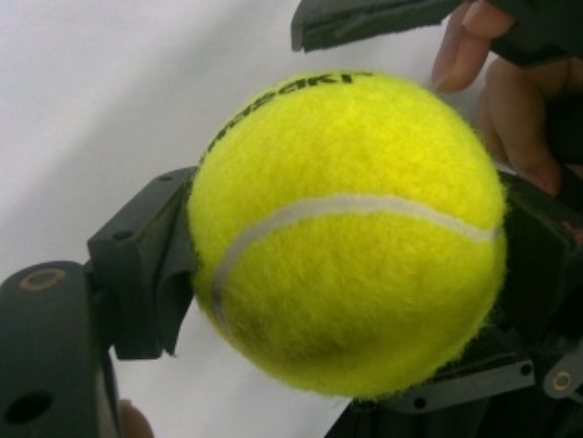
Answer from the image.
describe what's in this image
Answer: A yellow-green tennis ball with a white seam and black lettering sits between dark gripper fingers, with a person's hand at the right and a white surface behind.
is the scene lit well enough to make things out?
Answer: Yes, it's well lit
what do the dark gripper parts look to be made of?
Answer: Dark plastic or metal
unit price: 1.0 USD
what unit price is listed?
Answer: 1.0 USD
Work out how far the ball at column 347, row 239 is from the camera's viewpoint.
Answer: 5.5 cm
